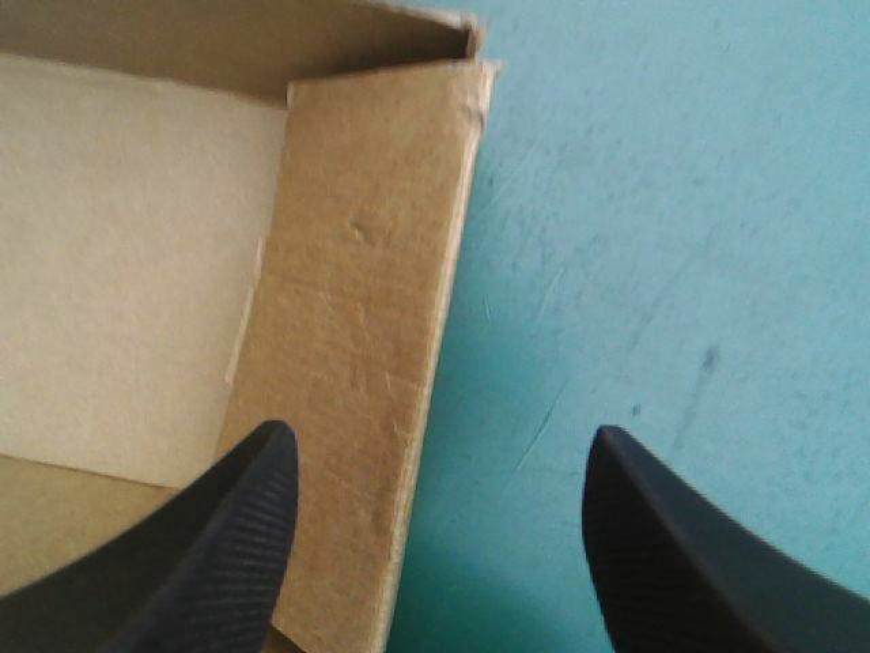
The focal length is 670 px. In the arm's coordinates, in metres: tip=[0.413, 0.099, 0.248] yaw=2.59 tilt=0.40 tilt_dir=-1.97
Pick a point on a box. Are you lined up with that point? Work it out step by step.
Box: pixel (231, 244)
Spot straight below the gripper: (458, 383)
Error right in the picture ≈ -0.098 m
Error up in the picture ≈ 0.057 m
Picture right, in the arm's axes = (cos(yaw), sin(yaw)) = (cos(2.59), sin(2.59)) = (-0.852, 0.524)
Picture up, in the arm's axes = (-sin(yaw), cos(yaw)) = (-0.524, -0.852)
Move = error right × picture right + error up × picture up = -0.098 × (-0.852, 0.524) + 0.057 × (-0.524, -0.852) = (0.054, -0.100) m
New position = tip + move = (0.413, 0.099) + (0.054, -0.100) = (0.467, -0.001) m
Length of the move = √(0.054² + (-0.100)²) = 0.114 m
Lined up (within 0.02 m)? 0.114 ≥ 0.02, so no
